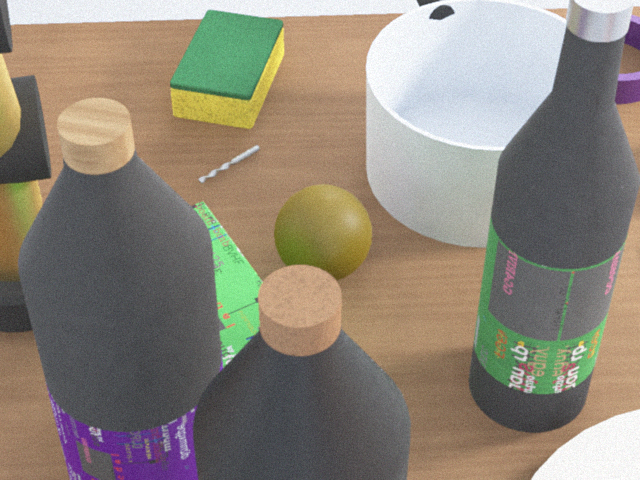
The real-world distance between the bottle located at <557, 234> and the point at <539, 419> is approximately 16.2 cm.
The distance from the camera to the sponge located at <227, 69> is 98.9 cm.
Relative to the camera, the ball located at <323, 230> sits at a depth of 83.4 cm.
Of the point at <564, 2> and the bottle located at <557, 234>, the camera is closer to the bottle located at <557, 234>.
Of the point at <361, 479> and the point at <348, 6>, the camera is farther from the point at <348, 6>.
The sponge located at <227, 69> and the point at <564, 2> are 173.4 cm apart.
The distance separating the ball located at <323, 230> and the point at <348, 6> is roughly 180.6 cm.
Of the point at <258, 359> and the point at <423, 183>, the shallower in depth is the point at <258, 359>.
